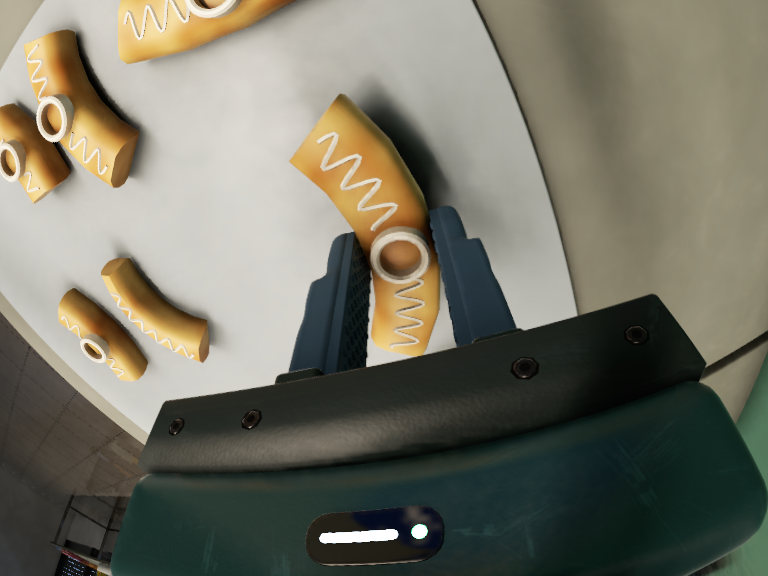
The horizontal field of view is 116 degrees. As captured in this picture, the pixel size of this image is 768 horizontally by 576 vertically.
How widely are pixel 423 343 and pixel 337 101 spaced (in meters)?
0.109

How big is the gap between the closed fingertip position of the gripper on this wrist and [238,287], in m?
0.098

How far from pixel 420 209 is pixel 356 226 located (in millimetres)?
24

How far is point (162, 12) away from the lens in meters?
0.097

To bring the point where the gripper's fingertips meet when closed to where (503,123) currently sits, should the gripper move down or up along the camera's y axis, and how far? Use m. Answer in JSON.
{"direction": "up", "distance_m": 0.051}

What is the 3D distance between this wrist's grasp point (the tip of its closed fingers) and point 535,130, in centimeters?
8.2

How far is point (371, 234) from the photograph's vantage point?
0.448 ft

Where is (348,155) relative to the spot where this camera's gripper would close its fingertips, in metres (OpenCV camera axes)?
(-0.018, -0.025, -0.032)

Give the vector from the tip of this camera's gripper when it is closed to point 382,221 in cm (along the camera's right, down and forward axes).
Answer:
(-0.6, -0.5, -1.9)

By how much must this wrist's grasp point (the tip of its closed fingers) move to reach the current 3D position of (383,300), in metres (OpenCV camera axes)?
(-0.006, 0.024, 0.005)

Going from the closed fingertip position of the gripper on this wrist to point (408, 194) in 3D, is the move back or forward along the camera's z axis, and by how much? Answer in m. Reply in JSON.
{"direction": "back", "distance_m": 0.022}

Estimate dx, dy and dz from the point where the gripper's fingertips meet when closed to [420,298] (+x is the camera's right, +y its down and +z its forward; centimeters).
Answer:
(0.9, 2.3, 0.2)

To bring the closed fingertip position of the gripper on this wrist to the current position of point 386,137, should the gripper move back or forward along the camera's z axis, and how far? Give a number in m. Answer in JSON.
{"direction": "back", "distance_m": 0.022}

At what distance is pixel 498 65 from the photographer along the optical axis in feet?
0.427

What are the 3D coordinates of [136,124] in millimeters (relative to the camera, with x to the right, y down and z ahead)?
(-116, -77, 141)

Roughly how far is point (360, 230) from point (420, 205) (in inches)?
0.93

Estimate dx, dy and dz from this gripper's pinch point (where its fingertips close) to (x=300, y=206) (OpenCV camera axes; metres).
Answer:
(-0.044, -0.019, 0.017)

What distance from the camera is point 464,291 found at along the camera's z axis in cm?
9.7

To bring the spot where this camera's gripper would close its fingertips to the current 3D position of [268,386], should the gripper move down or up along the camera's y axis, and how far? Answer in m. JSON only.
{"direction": "down", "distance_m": 0.039}

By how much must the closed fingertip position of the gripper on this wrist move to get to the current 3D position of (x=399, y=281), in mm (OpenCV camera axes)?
(0, 16, -9)
